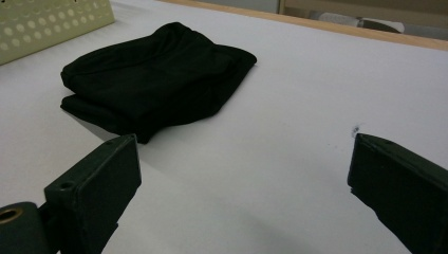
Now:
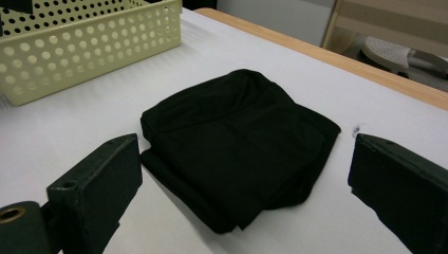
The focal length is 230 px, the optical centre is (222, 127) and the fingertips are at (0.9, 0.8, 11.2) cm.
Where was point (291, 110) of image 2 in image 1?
[205, 45]
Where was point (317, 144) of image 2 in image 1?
[224, 63]
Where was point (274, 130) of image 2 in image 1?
[188, 62]
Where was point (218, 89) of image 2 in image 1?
[140, 41]
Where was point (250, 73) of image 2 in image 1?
[171, 25]
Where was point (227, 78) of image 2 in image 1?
[152, 34]
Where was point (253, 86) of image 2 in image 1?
[173, 34]
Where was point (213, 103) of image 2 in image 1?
[134, 51]
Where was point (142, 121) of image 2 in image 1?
[62, 73]
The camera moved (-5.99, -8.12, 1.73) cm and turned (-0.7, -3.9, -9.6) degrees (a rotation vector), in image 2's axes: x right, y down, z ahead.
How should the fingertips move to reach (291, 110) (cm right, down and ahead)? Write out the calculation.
In image 1: (205, 45)
Lens distortion: small
Corrected for the turn = (205, 45) rotated by (0.7, 3.9, 9.6) degrees = (235, 42)
Parallax in y = 42 - 110 = -68 px
Pixels from centre = 42 - 127 = -85 px
Depth = (focal length * move down - pixels from centre * move ahead) / parallax = (230 * (-8.12) - (-85) * 1.73) / (-68) = (-1867.6 - (-147.05)) / (-68) = -1720.55 / (-68) = 25.3 cm
Right of the camera = (x - centre x) * depth / focal length = (291 - 222) * 25.3 / 230 = 7.6 cm
Down from the camera = (y - centre y) * depth / focal length = (110 - 127) * 25.3 / 230 = -1.9 cm
From the fingertips = (right, down, depth) - fingertips = (7.6, -1.9, 25.3) - (0.9, 0.8, 11.2) = (6.7, -2.7, 14.1) cm
Would the fingertips close on that exact spot? no
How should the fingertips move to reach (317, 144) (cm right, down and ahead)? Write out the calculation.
In image 1: (224, 63)
Lens distortion: small
Corrected for the turn = (224, 63) rotated by (0.7, 3.9, 9.6) degrees = (251, 62)
Parallax in y = 62 - 144 = -82 px
Pixels from centre = 62 - 127 = -65 px
Depth = (focal length * move down - pixels from centre * move ahead) / parallax = (230 * (-8.12) - (-65) * 1.73) / (-82) = (-1867.6 - (-112.45)) / (-82) = -1755.15 / (-82) = 21.4 cm
Right of the camera = (x - centre x) * depth / focal length = (317 - 222) * 21.4 / 230 = 8.8 cm
Down from the camera = (y - centre y) * depth / focal length = (144 - 127) * 21.4 / 230 = 1.6 cm
From the fingertips = (right, down, depth) - fingertips = (8.8, 1.6, 21.4) - (0.9, 0.8, 11.2) = (7.9, 0.8, 10.2) cm
Would the fingertips close on that exact spot? no
